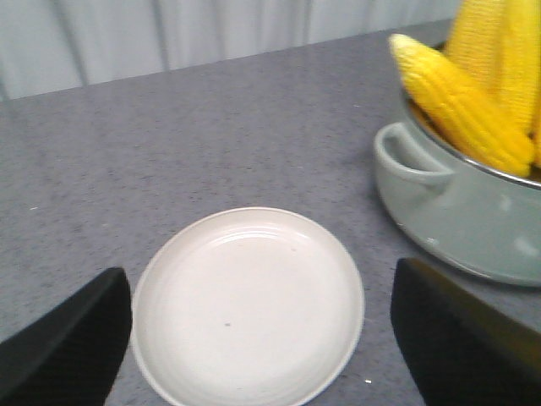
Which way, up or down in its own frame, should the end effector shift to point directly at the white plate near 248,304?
down
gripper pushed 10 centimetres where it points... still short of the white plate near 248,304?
Yep
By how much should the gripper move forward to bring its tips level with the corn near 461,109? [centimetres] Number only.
24.5
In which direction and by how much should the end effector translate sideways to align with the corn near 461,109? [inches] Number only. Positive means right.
6.7
